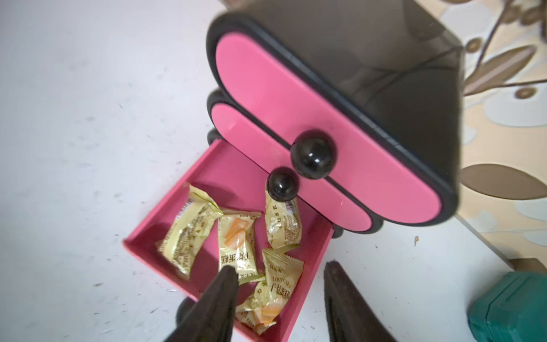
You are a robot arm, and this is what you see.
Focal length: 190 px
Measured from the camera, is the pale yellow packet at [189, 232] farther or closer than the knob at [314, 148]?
farther

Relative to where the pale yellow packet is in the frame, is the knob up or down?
up

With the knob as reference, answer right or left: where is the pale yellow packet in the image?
left

